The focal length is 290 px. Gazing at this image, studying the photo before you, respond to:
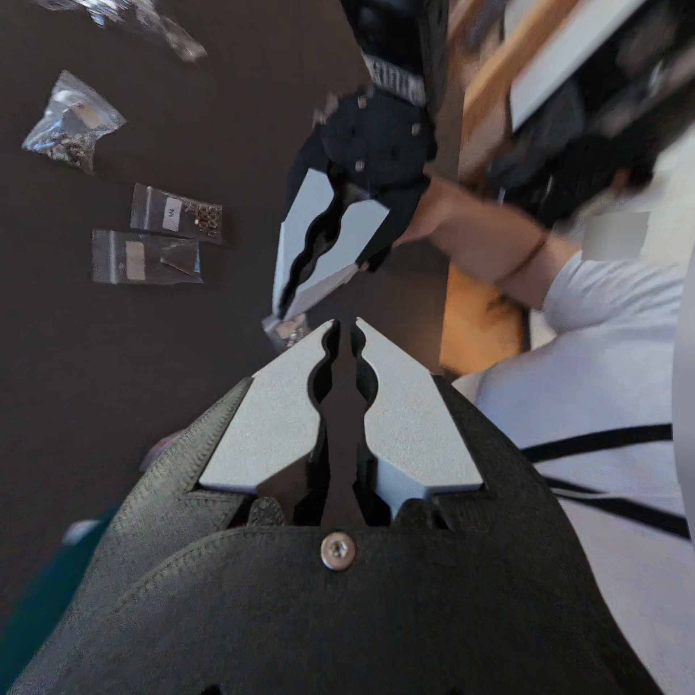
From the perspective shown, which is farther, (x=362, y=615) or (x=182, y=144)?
(x=182, y=144)

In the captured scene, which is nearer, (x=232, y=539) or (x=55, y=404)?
(x=232, y=539)

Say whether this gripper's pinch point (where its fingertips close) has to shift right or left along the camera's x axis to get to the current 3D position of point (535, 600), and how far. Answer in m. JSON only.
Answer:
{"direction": "right", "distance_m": 0.029}

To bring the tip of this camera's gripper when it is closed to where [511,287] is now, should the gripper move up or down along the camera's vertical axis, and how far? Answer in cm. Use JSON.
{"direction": "up", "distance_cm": 6.1}

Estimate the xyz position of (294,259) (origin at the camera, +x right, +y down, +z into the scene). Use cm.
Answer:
(-3.6, -5.9, 19.7)

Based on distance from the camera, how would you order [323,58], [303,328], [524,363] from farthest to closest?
[323,58] → [524,363] → [303,328]

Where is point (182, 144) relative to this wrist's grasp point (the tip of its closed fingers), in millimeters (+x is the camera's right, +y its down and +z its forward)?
(-144, -163, 102)

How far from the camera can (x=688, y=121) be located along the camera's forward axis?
7.619ft

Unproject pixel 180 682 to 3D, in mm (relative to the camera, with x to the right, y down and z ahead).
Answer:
(-22, 43, 38)

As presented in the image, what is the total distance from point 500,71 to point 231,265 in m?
2.676

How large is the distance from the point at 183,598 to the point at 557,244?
1.402ft

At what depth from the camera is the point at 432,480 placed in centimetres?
6.5

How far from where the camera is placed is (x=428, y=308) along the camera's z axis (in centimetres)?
34.3

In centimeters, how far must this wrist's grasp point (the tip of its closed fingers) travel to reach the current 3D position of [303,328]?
9.6

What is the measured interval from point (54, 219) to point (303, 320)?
176 millimetres

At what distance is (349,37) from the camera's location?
44.8 cm

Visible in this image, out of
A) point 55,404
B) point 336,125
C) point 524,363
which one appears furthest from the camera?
point 524,363

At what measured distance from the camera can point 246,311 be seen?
235 millimetres

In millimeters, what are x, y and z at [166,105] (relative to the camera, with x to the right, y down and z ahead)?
(-162, -216, 260)

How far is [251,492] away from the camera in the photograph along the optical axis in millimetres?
63

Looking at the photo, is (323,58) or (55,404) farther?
(323,58)

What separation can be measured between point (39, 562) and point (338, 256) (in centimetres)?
22.6

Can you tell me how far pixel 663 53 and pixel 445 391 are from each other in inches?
217.13

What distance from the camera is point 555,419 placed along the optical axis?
0.250 meters

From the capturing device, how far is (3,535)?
0.140 meters

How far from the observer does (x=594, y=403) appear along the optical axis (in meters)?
0.237

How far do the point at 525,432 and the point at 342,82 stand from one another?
491 mm
